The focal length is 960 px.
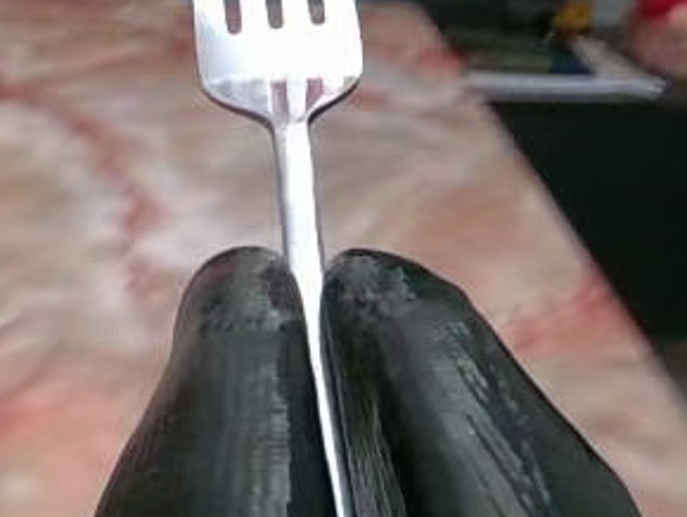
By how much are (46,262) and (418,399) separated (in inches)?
12.58

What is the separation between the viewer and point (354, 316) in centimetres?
8.5

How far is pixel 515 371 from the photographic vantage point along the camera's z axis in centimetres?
7.6

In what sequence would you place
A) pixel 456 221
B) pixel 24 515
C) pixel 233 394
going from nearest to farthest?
pixel 233 394, pixel 24 515, pixel 456 221

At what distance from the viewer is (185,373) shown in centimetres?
7.5

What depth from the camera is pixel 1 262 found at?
14.35 inches

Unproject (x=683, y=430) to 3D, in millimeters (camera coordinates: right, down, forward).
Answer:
(101, 51, 308)

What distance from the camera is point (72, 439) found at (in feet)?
0.889

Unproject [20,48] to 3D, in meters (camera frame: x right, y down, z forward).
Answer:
(-0.227, -0.148, 0.645)

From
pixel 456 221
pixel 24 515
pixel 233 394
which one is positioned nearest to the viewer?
pixel 233 394

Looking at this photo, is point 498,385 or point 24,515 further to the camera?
point 24,515

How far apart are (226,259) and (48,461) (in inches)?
7.47

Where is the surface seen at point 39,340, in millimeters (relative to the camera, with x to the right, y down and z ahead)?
(-103, 28, 316)

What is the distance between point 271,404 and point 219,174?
0.399 m

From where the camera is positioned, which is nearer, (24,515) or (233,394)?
(233,394)

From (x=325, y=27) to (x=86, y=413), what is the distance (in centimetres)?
18.6

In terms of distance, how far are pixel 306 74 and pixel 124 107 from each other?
0.434 metres

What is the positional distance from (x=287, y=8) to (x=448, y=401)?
7.7cm

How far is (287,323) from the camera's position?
0.082m

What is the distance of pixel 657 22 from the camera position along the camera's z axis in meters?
1.329

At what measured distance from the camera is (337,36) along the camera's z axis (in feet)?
0.429

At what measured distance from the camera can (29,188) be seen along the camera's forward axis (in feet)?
1.412
